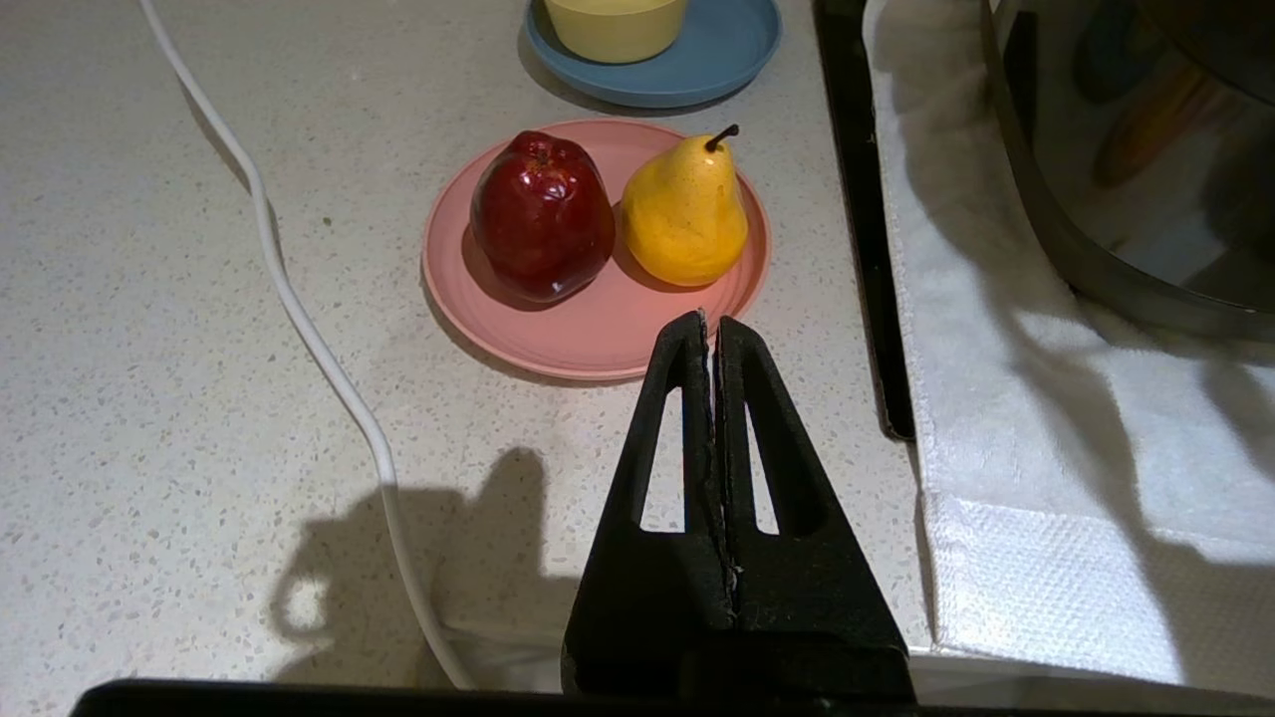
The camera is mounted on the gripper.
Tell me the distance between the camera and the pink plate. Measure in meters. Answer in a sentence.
The z-distance from the camera to the pink plate is 0.338 m.
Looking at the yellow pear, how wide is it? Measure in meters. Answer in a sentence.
The width of the yellow pear is 0.063 m.
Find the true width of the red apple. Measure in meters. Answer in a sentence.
The span of the red apple from edge to edge is 0.066 m.
